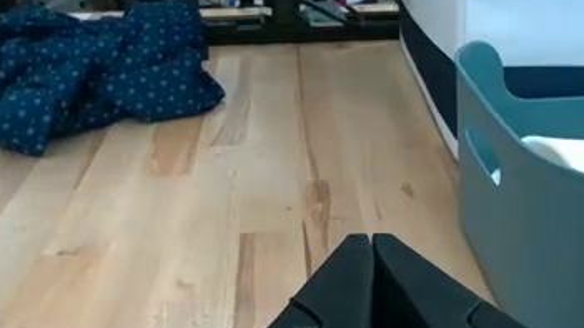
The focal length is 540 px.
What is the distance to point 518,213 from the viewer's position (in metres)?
0.255

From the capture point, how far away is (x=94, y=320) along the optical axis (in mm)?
316

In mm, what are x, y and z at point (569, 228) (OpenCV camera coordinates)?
(121, 28, 227)

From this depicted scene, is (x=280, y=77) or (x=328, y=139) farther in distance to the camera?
(x=280, y=77)

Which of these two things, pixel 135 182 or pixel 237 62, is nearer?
pixel 135 182

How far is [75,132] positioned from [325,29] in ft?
1.169

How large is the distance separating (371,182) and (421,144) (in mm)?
79

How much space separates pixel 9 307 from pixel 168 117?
0.800ft

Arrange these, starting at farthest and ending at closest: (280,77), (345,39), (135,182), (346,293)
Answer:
(345,39) > (280,77) > (135,182) > (346,293)

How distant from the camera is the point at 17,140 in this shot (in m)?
0.465

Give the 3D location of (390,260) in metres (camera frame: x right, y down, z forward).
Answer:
(0.017, 0.016, 0.090)

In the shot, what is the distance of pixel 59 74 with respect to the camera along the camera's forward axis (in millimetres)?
491

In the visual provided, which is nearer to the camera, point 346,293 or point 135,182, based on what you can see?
point 346,293

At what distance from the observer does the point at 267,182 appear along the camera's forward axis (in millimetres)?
434

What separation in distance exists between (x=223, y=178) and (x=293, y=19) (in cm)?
36.2

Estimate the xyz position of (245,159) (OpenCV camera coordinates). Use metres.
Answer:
(-0.039, -0.004, 0.466)

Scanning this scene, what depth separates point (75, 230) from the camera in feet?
1.279

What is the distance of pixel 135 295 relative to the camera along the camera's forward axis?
33.1cm

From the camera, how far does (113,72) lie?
511mm

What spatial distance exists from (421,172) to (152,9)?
332 mm

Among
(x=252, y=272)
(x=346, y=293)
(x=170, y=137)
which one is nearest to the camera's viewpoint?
(x=346, y=293)

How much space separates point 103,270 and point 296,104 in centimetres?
27.2

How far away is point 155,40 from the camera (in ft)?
1.760
